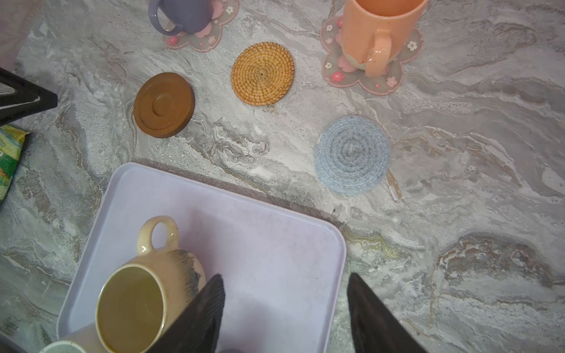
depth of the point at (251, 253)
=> around 28.4 centimeters
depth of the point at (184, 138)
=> around 33.5 centimeters
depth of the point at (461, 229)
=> around 25.3 centimeters
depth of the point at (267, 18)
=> around 35.2 centimeters
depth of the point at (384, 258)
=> around 26.1 centimeters
